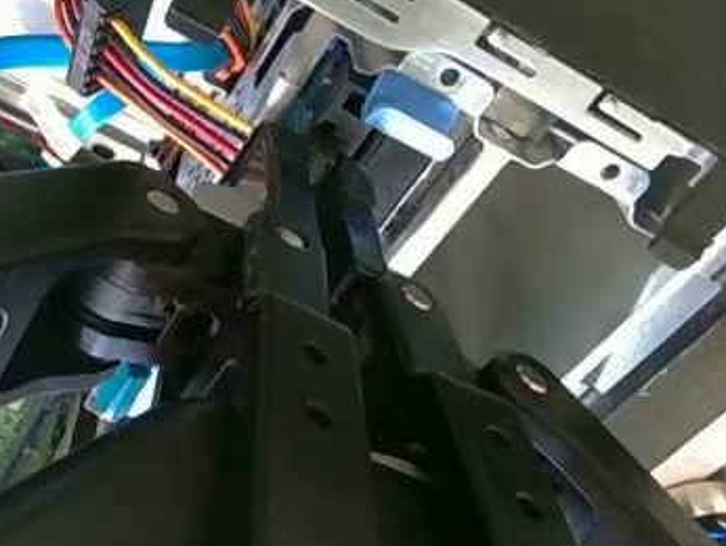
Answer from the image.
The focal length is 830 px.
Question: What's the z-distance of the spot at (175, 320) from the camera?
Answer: I'd say 10.9 centimeters.

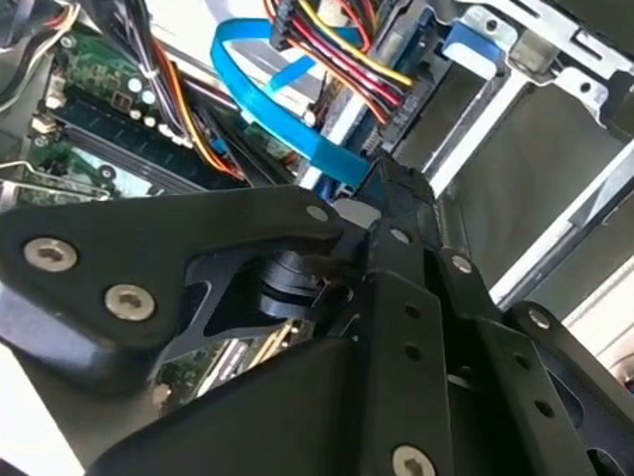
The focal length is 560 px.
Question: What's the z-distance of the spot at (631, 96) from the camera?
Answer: I'd say 15.5 centimeters.

